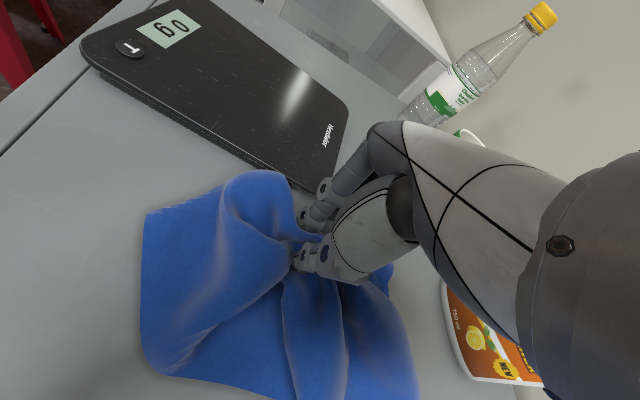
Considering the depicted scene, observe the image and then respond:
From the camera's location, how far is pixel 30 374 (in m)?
0.109

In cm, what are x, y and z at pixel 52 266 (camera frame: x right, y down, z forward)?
(-14.1, 3.5, 12.8)

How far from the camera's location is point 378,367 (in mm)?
175

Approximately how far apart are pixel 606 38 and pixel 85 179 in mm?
589

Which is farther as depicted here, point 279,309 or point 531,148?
point 531,148

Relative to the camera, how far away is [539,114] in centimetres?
36.3

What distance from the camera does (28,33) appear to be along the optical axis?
93.0 centimetres

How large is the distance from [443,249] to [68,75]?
0.263 m

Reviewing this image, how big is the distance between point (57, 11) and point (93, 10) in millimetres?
138

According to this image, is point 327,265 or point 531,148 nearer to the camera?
point 327,265

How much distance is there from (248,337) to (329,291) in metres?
0.059

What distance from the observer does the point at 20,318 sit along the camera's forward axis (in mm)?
115

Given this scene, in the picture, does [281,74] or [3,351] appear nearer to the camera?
[3,351]

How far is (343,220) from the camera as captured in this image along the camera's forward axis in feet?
0.326

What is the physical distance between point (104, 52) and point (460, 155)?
0.244 metres

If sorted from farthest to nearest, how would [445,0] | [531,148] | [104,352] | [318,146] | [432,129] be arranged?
[445,0]
[531,148]
[318,146]
[104,352]
[432,129]

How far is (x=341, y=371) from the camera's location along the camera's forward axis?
0.145m

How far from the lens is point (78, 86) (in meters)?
0.175

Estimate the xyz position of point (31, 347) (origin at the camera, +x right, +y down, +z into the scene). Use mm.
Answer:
(-134, 68, 113)

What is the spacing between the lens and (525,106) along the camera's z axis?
38.4cm

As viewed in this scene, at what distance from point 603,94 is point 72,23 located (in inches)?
67.39

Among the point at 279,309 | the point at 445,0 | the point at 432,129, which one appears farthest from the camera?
the point at 445,0

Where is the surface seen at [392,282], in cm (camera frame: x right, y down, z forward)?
(7.6, 8.6, 25.4)
